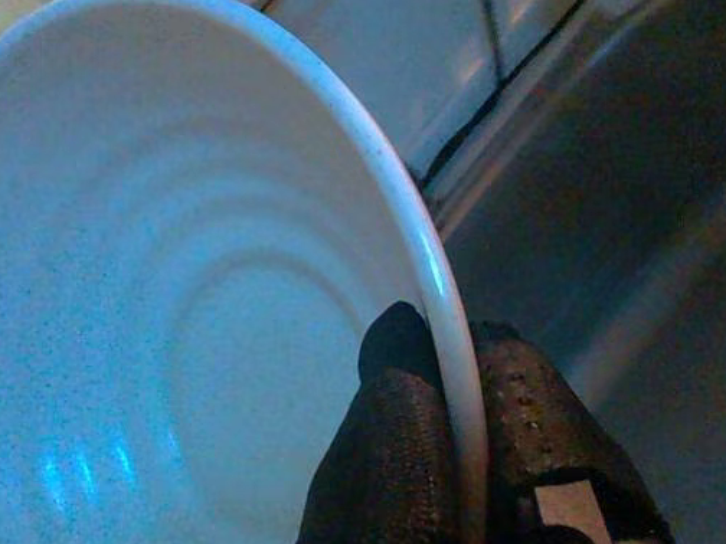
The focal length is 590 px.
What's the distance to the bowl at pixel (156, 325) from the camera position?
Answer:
16.1 centimeters.
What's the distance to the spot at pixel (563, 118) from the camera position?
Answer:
43.7 centimeters.
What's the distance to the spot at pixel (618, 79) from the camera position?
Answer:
43.0 centimeters.
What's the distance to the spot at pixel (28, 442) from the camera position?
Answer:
16.5 centimeters.
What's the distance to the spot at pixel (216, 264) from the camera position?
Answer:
14.6 centimeters.
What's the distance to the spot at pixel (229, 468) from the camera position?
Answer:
15.1 centimeters.
